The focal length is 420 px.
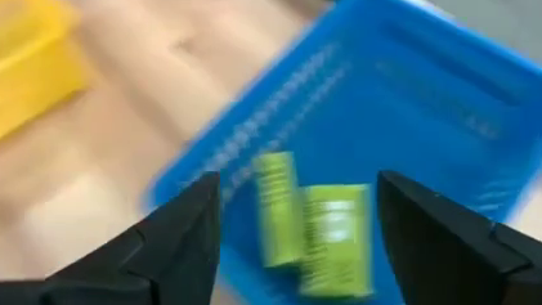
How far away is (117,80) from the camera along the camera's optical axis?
10.45 inches

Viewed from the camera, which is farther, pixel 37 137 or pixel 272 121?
pixel 37 137

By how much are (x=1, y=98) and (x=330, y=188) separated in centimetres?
18.1

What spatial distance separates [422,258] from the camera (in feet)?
0.279

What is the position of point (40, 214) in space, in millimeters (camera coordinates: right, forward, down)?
(-126, 232, 34)

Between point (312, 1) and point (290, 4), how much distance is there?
1.5 cm

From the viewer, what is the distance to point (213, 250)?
0.092 m

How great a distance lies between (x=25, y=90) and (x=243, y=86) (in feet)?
0.405

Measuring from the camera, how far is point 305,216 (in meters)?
0.204

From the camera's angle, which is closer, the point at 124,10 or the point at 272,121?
the point at 272,121

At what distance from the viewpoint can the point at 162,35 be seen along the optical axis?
278 mm

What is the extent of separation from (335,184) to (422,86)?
0.236ft

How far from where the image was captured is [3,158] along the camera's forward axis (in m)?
0.248

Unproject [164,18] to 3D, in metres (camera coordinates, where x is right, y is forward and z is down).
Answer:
(-0.074, 0.285, -0.093)

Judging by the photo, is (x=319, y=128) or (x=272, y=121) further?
(x=319, y=128)

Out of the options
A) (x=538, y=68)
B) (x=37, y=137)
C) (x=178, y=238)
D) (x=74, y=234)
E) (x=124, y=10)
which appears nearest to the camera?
(x=178, y=238)

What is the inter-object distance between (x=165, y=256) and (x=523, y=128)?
0.610ft

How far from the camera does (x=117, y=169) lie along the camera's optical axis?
0.784 ft

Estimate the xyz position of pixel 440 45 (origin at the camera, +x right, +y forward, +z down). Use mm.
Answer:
(83, 201, -52)

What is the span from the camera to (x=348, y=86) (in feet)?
0.785

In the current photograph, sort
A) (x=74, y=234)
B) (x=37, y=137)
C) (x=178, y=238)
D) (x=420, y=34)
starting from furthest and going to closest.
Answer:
(x=37, y=137), (x=74, y=234), (x=420, y=34), (x=178, y=238)

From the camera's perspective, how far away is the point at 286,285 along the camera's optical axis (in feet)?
0.667

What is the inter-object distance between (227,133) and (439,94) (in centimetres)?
11.8
